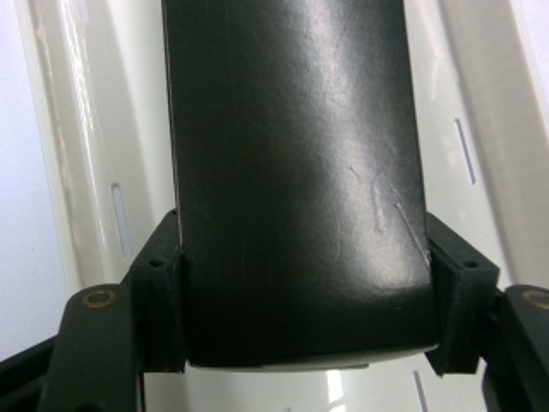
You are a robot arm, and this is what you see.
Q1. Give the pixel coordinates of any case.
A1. [297, 172]

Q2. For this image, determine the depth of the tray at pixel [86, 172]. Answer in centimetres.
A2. Its depth is about 16.6 centimeters.

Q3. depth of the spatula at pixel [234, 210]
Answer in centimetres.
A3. I can't find the spatula in this picture.

